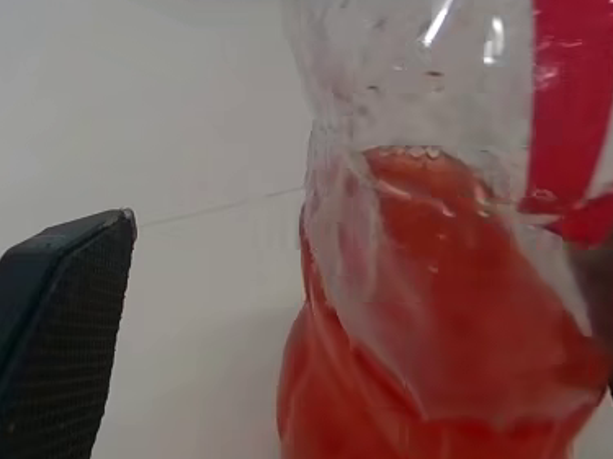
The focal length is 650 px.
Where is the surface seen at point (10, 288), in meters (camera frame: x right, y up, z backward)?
(-0.032, -0.006, -0.070)

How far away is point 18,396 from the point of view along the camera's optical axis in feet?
0.21

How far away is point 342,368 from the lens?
3.98 inches

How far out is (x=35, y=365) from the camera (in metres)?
0.07

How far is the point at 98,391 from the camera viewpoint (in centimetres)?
8.5

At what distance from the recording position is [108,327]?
0.09 meters

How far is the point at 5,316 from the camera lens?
2.62 inches

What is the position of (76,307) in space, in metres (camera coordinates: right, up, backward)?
(-0.027, -0.009, -0.077)

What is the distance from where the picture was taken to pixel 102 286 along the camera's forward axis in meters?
0.09

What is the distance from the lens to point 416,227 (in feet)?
0.26

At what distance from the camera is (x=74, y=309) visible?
0.08 metres
